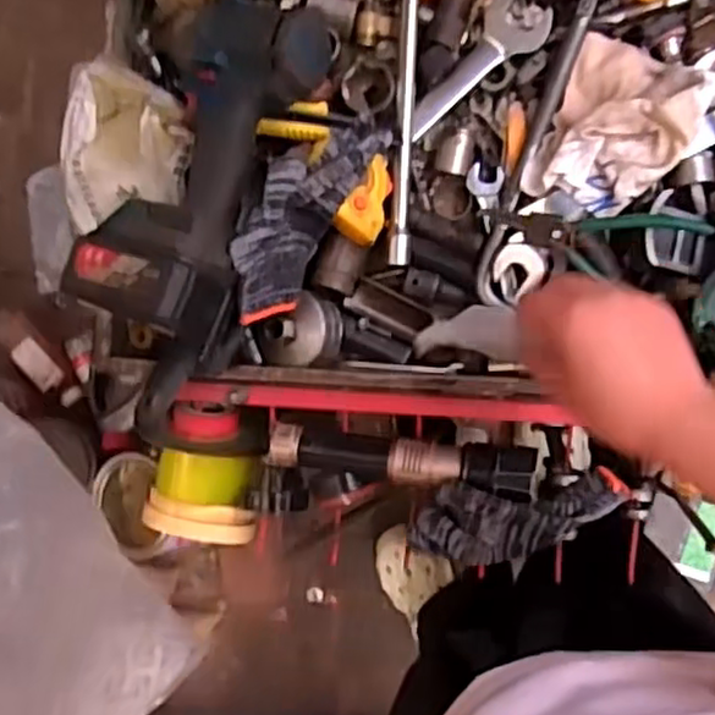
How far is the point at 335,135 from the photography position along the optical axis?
2.085 ft

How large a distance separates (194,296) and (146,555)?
0.839 metres

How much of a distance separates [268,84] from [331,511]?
33.0cm

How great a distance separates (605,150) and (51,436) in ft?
3.465

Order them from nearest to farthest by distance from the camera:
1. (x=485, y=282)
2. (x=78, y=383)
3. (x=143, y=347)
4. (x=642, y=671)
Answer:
(x=642, y=671), (x=485, y=282), (x=143, y=347), (x=78, y=383)

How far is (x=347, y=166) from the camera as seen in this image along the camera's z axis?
1.966 ft

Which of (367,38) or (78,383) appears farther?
(78,383)

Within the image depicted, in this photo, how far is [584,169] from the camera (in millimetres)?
613

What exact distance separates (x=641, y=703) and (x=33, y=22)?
1389 millimetres

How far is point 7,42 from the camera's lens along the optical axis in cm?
141.6

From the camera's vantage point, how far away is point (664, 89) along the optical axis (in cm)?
61.7

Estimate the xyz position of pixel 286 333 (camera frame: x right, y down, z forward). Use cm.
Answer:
(-5.4, -1.9, 65.7)

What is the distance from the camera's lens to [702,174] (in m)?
0.621

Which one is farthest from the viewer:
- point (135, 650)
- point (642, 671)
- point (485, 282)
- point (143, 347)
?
point (143, 347)

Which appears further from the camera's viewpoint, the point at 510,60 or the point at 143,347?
the point at 143,347

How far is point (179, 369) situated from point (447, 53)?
321 millimetres

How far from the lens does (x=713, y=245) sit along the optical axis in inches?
23.97

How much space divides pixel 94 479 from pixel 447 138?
2.785 feet

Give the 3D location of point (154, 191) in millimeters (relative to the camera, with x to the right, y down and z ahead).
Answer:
(-151, -124, 641)

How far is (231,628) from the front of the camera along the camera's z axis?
4.690 feet

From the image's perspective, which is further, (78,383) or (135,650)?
(78,383)

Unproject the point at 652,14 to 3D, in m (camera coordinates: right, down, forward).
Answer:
(0.225, -0.263, 0.632)

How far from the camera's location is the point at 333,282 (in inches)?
26.36
